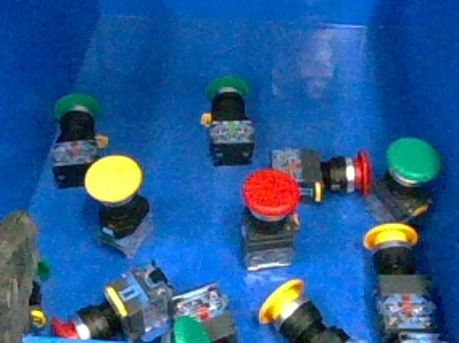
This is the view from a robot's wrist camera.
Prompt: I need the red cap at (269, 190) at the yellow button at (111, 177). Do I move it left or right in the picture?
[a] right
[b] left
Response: [b] left

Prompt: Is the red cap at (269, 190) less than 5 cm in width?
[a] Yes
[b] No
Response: [a] Yes

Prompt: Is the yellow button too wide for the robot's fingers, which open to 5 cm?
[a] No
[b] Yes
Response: [a] No

